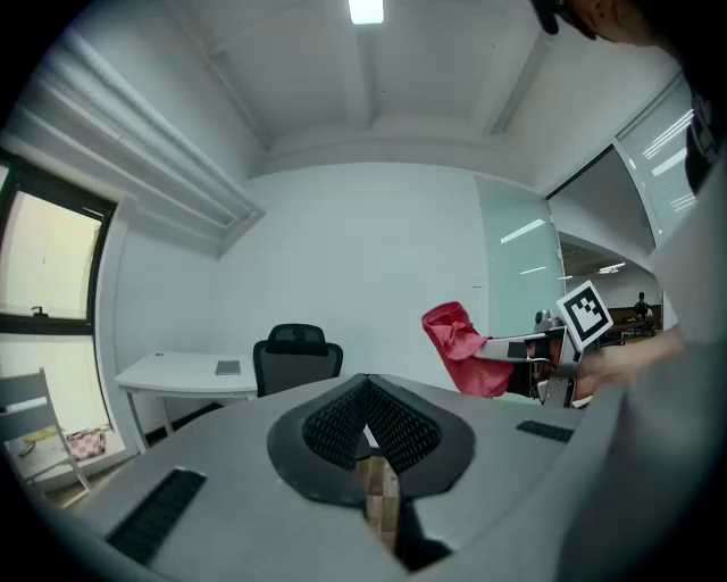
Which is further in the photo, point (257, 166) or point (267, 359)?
point (257, 166)

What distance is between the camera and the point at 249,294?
4.325 ft

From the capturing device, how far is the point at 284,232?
1.35 m

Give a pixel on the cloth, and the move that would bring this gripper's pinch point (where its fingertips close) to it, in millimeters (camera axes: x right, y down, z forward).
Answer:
[461,346], offset (124, 23, 101)

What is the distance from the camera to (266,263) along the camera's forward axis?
133.7 cm

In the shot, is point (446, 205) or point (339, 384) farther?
point (446, 205)

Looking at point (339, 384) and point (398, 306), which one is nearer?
point (339, 384)

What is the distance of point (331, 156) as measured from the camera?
1.53 metres

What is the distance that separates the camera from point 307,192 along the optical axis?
4.531 feet

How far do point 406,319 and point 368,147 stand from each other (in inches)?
70.07

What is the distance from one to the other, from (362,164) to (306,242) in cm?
90.1

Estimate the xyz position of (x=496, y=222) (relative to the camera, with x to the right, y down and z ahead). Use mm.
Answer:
(1118, -583, 1189)

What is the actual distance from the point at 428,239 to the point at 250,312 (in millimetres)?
1572

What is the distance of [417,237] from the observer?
1237 mm

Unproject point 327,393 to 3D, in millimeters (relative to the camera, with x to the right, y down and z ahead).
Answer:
(-20, 54, 80)

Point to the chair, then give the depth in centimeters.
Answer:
[297, 355], 92.5 centimeters

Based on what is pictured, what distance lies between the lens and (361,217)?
4.259 feet

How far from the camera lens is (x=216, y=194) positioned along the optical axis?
1.03 metres

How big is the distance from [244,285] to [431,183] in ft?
6.09
